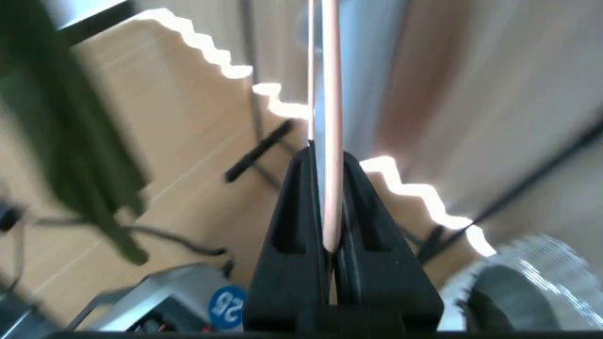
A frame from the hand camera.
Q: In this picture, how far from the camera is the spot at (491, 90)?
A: The spot at (491, 90) sits 27.7in from the camera.
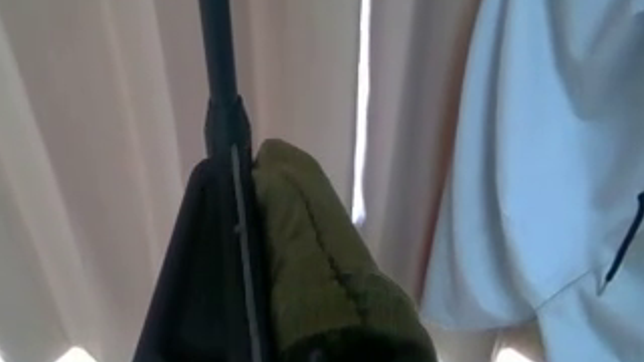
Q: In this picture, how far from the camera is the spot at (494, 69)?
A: The spot at (494, 69) sits 27.5in from the camera.
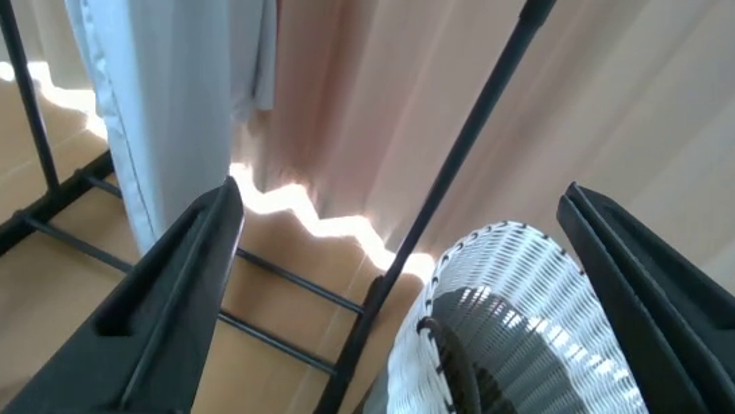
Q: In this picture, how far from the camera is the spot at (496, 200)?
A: The spot at (496, 200) sits 35.2in from the camera.
